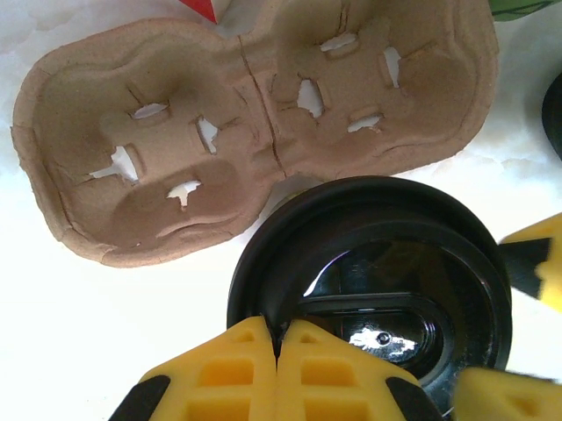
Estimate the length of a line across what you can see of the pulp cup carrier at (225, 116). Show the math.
Physical size ≈ 21.1 cm
Edge pixels: (30, 181), (493, 27)
Apparent size = √((493 - 30)² + (181 - 27)²) = 488 px
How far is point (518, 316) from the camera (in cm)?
23.0
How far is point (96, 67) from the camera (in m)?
0.145
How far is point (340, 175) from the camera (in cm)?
16.3
